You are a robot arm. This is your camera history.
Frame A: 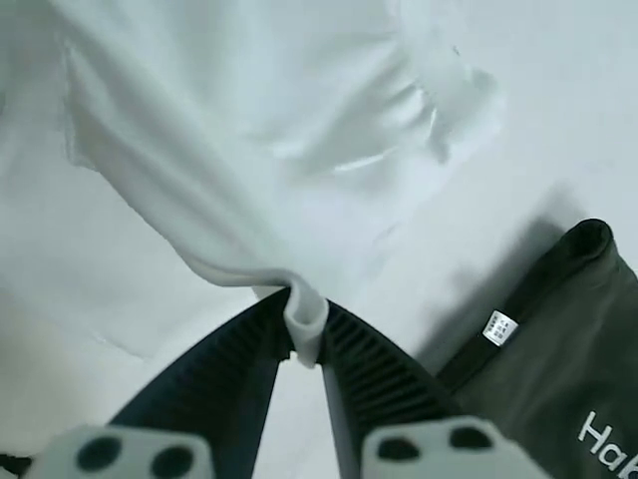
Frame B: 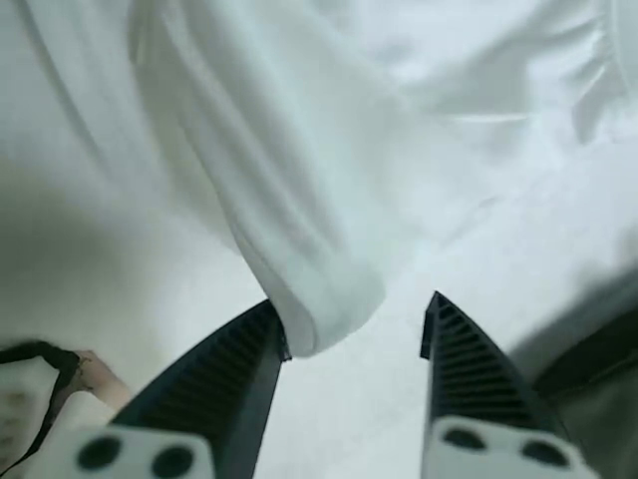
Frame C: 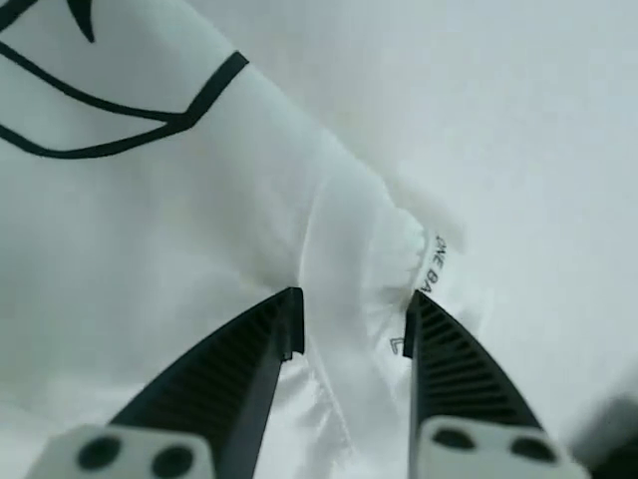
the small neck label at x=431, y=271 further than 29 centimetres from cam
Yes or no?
No
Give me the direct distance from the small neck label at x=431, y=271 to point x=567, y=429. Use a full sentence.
Measured point to point, the small neck label at x=431, y=271 and point x=567, y=429 are 9.3 centimetres apart.
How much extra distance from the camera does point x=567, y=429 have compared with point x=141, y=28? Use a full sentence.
The difference in camera distance, point x=567, y=429 minus point x=141, y=28, is 4.9 centimetres.
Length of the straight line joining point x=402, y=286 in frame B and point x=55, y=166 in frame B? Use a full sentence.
The segment joining point x=402, y=286 in frame B and point x=55, y=166 in frame B has a length of 13.1 centimetres.
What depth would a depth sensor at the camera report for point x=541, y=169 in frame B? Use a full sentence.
The estimated depth of point x=541, y=169 in frame B from the camera is 18.2 centimetres.
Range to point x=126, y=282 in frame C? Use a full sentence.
As far as I can tell, point x=126, y=282 in frame C is 14.5 centimetres from the camera.
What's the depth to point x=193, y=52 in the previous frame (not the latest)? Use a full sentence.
Measured from the camera, point x=193, y=52 in the previous frame (not the latest) is 14.6 centimetres away.
